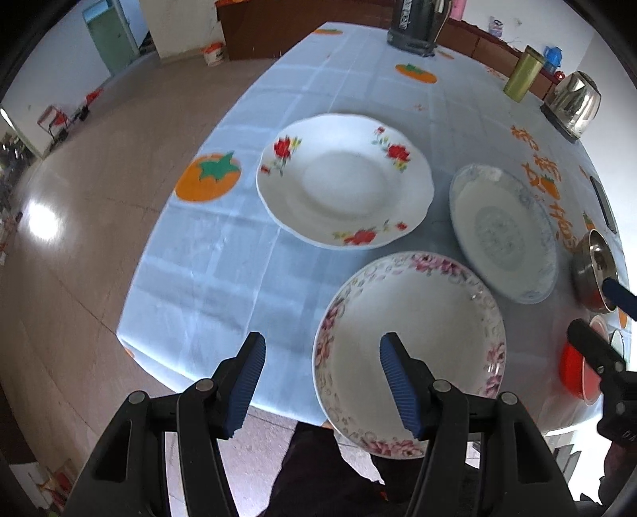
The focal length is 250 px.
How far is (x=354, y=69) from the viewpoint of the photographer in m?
0.339

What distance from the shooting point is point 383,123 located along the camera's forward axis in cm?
28.6

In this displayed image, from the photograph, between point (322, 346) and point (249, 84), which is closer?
point (322, 346)

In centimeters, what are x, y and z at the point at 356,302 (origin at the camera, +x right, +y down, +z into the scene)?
(3.0, 2.4, 20.0)

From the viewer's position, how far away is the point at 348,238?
20.5cm

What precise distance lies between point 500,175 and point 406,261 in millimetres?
200

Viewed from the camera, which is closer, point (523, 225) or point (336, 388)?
point (336, 388)

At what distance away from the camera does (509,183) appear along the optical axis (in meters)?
0.234

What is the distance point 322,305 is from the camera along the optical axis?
0.213 metres

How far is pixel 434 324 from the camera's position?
8.06 inches

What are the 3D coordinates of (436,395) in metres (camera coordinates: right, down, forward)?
(0.039, 0.042, 0.070)

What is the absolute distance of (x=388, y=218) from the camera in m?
0.224

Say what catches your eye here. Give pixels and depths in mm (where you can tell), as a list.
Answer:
- table (223, 278): 221 mm
- steel bowl (593, 271)
- pink-flower plate (410, 350)
- red bowl (573, 370)
- red-rose plate (344, 179): 250 mm
- blue-patterned plate (501, 231): 232 mm

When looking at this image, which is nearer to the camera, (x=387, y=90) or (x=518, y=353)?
(x=518, y=353)

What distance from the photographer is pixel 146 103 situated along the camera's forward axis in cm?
165.2

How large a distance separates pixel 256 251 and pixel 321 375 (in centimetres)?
12.9

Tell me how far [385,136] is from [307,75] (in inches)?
9.22

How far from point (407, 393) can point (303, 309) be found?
142mm
